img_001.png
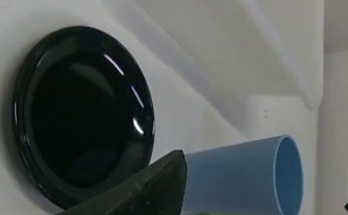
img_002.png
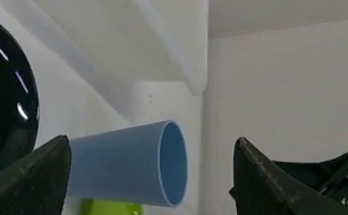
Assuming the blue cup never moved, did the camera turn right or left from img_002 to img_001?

left

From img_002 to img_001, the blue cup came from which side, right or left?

left

